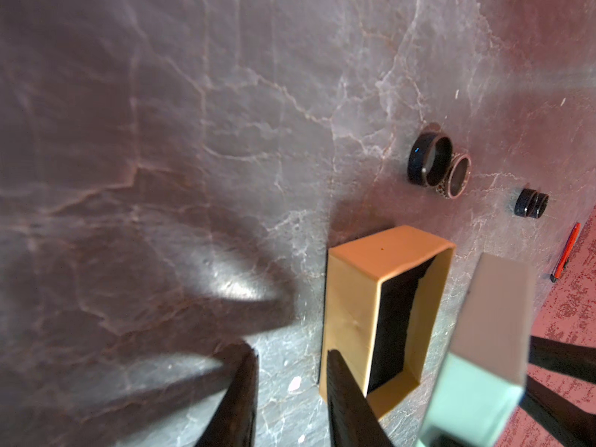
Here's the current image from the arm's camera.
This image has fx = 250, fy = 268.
The tan box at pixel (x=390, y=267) is positioned to the gripper's right.
